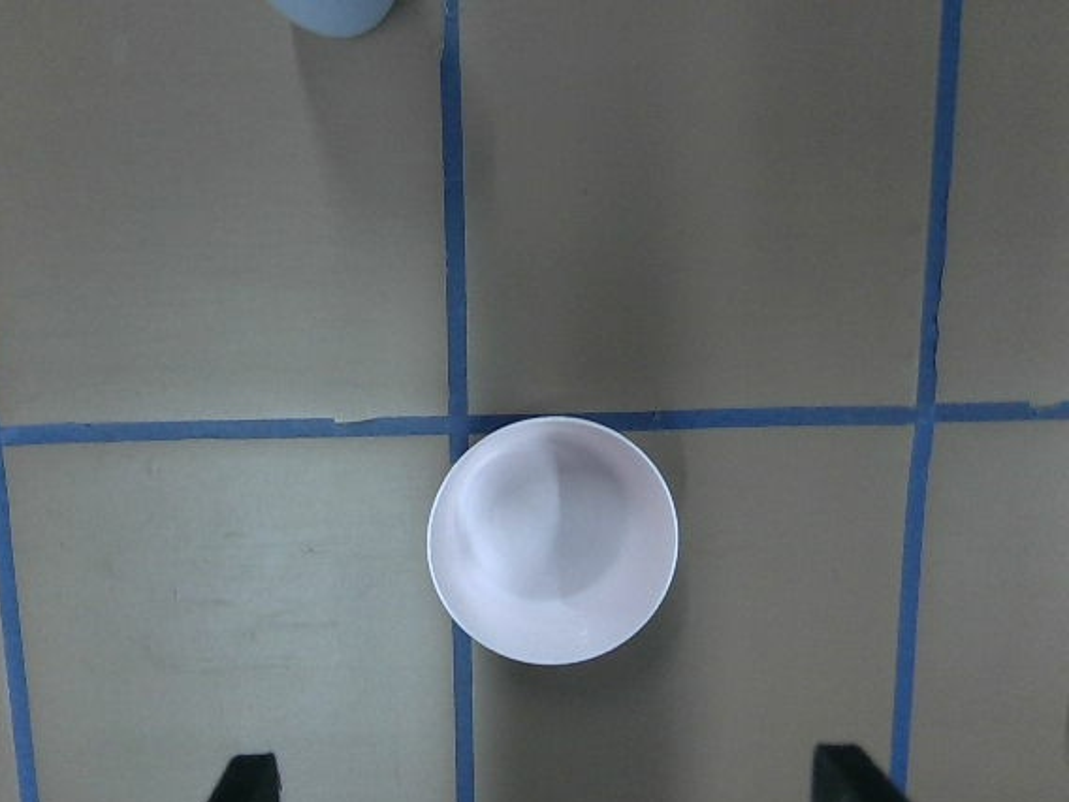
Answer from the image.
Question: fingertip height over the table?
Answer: I'd estimate 29.8 cm.

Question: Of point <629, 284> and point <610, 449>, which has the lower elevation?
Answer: Point <629, 284> is lower.

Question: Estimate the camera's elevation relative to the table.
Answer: The camera is at 44.6 cm.

